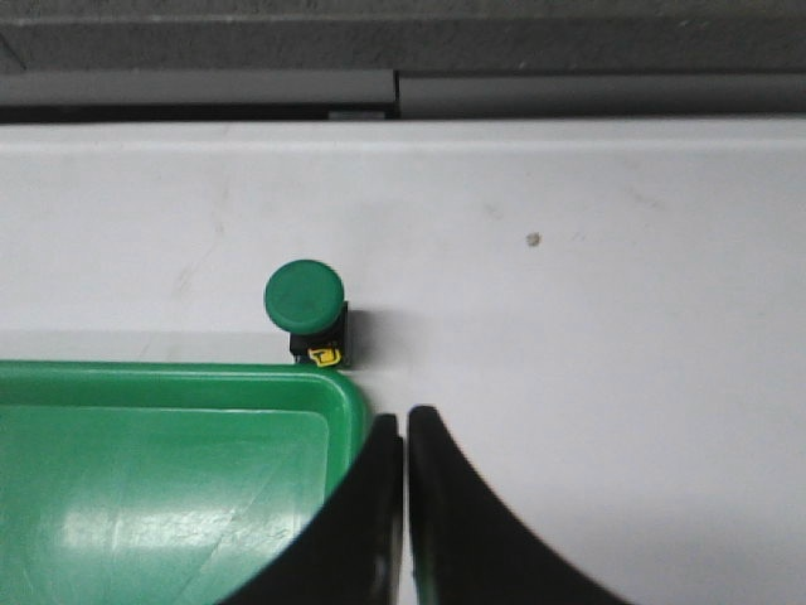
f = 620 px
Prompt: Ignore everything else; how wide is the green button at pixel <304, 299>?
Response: Just about 37 millimetres.

